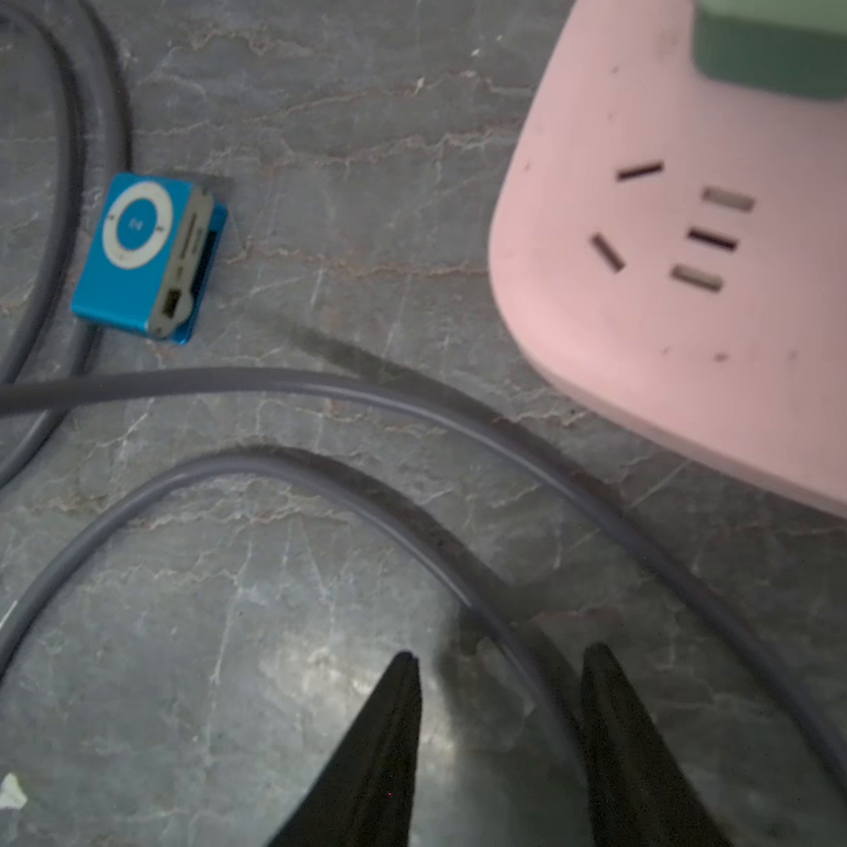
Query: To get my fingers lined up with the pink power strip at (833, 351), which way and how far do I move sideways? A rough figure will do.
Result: From here, 0.05 m right.
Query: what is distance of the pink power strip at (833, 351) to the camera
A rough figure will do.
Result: It's about 0.07 m away.
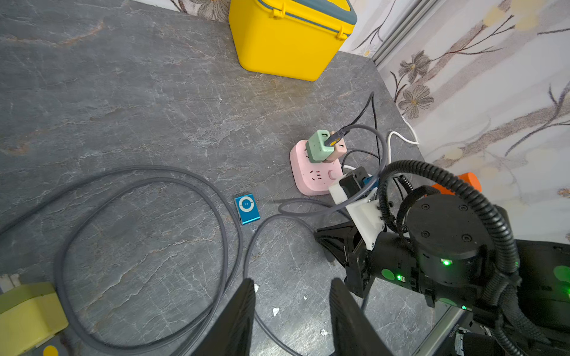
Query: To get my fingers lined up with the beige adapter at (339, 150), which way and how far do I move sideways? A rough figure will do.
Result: From here, 0.09 m right.
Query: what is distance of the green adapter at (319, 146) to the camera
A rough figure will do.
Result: It's about 0.34 m away.
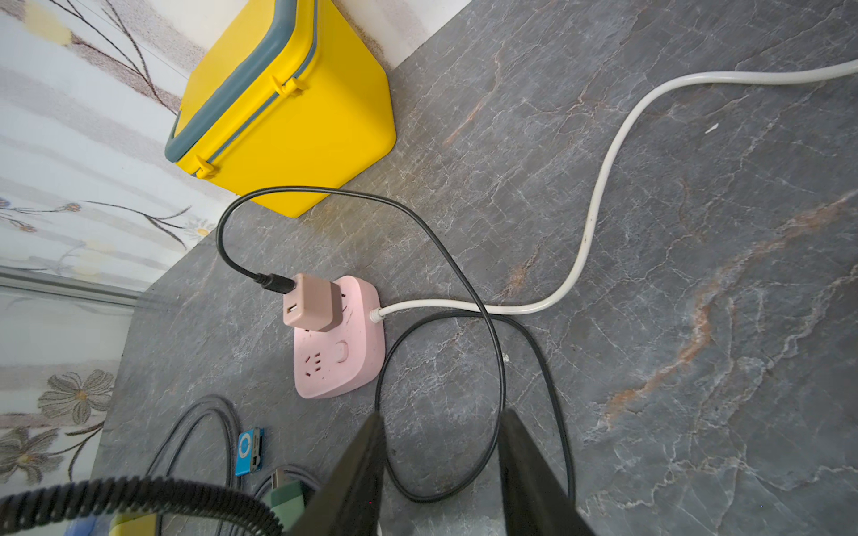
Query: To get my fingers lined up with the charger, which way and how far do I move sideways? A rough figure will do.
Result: From here, 0.11 m left.
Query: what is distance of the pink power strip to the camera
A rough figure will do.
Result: It's about 0.27 m away.
